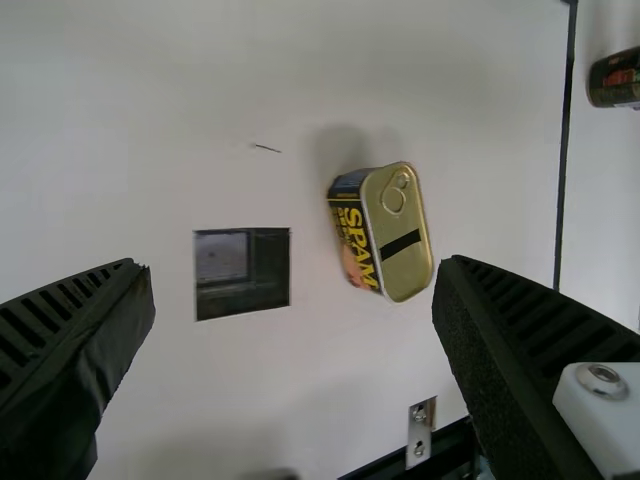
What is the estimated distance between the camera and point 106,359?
0.087 meters

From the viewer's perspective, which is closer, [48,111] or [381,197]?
[48,111]

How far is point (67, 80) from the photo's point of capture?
20.8cm

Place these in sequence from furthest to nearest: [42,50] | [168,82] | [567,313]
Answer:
[168,82] > [42,50] > [567,313]

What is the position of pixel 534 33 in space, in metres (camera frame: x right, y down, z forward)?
(0.223, -0.208, 0.401)

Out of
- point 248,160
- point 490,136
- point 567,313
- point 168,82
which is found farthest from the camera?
point 490,136

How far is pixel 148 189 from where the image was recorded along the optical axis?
0.235 metres

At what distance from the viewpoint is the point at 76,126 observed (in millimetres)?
212

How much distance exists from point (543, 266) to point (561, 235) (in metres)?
0.049

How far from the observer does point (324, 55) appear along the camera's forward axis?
11.30 inches

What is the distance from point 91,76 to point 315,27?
154 millimetres

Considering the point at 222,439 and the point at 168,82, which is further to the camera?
the point at 222,439

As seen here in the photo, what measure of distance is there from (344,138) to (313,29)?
0.265 feet

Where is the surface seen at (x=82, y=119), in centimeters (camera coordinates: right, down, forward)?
(-13.1, -6.3, 21.3)

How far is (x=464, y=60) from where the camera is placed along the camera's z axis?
1.176 ft

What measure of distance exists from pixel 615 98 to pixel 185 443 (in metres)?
0.543

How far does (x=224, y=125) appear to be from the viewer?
254 millimetres

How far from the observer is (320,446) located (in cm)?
32.2

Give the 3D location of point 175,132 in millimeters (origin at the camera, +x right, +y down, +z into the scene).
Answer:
(-89, -62, 239)

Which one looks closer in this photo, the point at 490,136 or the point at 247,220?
the point at 247,220

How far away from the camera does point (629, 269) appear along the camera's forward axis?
577 mm

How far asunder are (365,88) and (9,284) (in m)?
0.267

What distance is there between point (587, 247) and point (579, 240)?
0.025 metres
